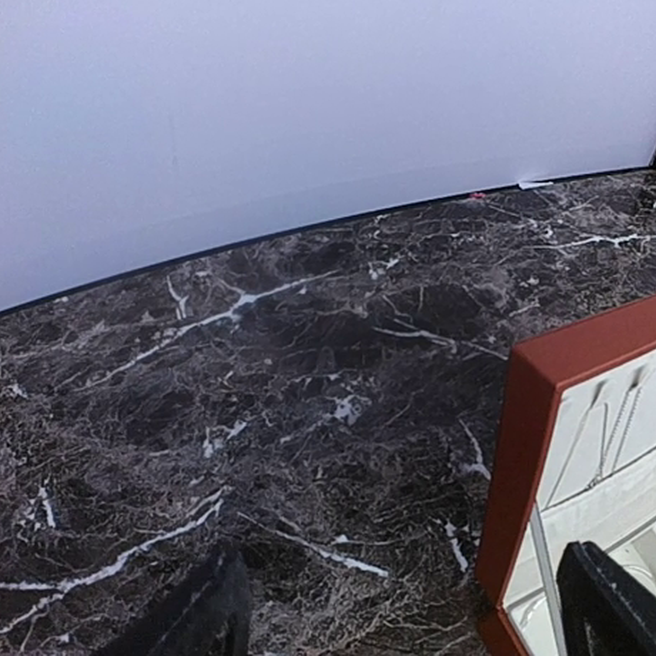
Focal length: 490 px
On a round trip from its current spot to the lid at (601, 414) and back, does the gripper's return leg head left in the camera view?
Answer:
Yes
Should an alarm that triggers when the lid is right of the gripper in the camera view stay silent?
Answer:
No
